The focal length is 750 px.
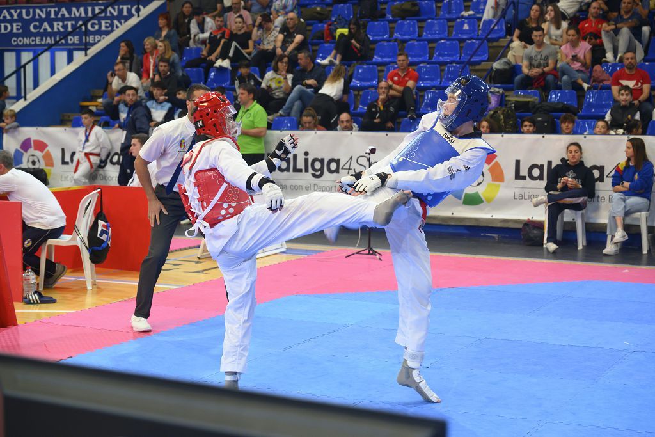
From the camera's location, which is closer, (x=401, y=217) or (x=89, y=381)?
(x=89, y=381)

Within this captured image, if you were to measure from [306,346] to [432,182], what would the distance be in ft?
6.79

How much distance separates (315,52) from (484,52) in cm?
361

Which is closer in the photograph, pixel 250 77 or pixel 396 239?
pixel 396 239

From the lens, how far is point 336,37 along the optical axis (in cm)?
1487

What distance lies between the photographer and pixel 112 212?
29.2 ft

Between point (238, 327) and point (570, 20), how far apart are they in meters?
11.0

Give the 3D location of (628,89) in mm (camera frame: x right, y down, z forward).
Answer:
(4457, -1904, 11070)

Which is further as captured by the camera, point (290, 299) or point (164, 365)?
point (290, 299)

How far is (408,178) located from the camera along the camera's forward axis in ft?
14.5

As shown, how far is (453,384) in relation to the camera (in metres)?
5.05

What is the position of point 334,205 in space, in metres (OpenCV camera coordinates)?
(0.04, -0.08, 4.25)

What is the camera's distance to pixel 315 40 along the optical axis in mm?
15328

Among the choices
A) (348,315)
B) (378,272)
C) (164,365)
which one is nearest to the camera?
(164,365)

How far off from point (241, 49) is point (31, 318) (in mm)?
9666

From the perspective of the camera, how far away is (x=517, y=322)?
6656mm

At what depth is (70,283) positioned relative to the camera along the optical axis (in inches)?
325

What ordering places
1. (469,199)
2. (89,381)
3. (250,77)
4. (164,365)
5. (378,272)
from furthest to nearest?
(250,77) > (469,199) > (378,272) > (164,365) > (89,381)

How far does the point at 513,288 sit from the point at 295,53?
26.0 ft

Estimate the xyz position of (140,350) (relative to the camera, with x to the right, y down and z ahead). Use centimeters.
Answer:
(-145, 102, 579)

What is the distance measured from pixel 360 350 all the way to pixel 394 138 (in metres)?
6.13

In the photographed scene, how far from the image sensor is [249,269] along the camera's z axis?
4574 mm

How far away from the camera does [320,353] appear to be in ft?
18.8
